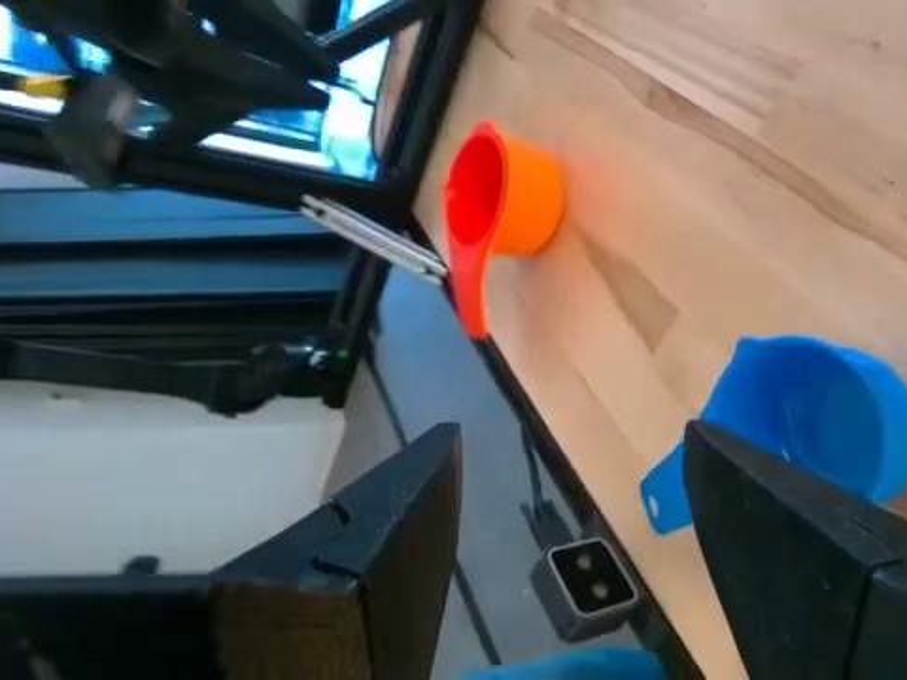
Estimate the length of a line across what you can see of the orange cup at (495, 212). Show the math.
Actual span ≈ 11.5 cm
Edges: (454, 293), (530, 145)
Apparent span = √((530 - 454)² + (293 - 145)²) = 166 px
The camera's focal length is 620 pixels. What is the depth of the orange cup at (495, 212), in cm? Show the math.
Depth = focal length · actual span / apparent span = 620 · 11.5 / 166 = 43.0 cm
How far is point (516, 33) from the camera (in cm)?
49.1
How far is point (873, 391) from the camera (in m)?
0.219
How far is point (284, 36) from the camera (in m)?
0.312
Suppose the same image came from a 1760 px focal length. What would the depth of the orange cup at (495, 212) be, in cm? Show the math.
Depth = focal length · actual span / apparent span = 1760 · 11.5 / 166 = 121.9 cm
